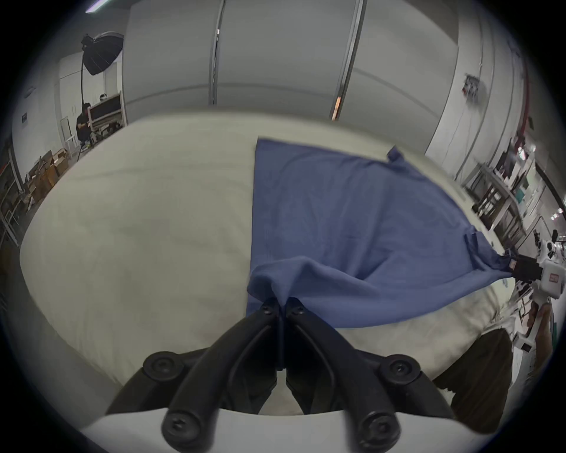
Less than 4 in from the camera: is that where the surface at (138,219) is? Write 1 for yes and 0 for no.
0
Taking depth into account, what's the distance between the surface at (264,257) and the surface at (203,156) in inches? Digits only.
10.1
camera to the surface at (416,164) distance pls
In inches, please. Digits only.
23.0
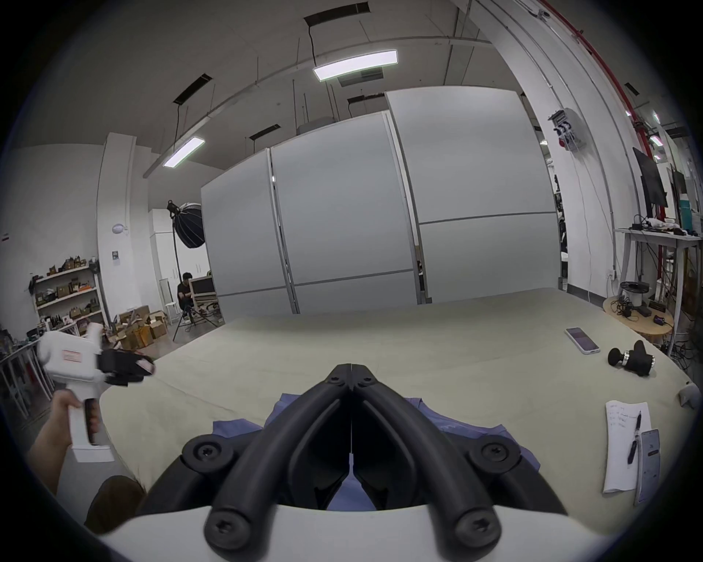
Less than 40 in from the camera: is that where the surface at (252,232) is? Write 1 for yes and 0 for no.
0
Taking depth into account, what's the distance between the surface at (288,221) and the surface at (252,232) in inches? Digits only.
15.0
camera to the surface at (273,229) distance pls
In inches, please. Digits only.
63.1
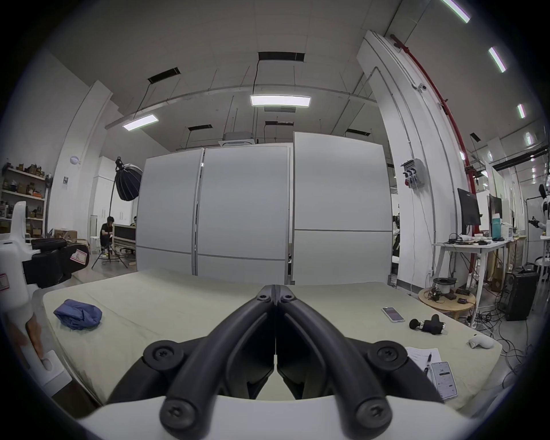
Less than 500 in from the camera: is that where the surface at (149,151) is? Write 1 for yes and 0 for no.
1
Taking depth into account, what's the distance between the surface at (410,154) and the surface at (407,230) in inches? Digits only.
45.8
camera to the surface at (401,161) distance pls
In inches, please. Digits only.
79.7
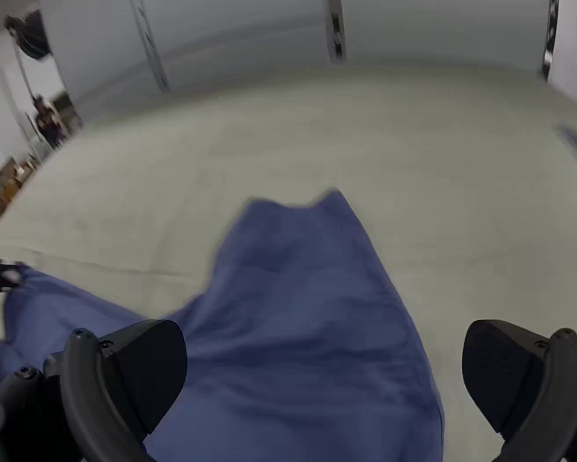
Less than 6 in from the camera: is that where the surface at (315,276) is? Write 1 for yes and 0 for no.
0
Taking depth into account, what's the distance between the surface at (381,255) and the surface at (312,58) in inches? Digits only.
46.7
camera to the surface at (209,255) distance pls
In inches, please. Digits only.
10.1
